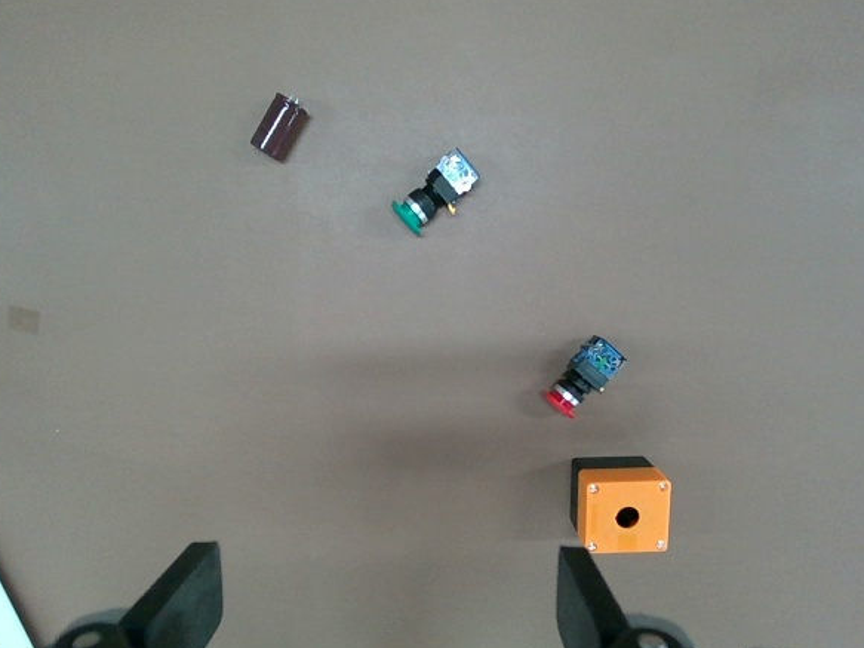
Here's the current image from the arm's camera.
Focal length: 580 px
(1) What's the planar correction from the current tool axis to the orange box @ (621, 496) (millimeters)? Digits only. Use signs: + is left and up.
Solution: -187, -115
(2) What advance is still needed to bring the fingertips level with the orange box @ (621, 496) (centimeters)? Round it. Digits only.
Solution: 35
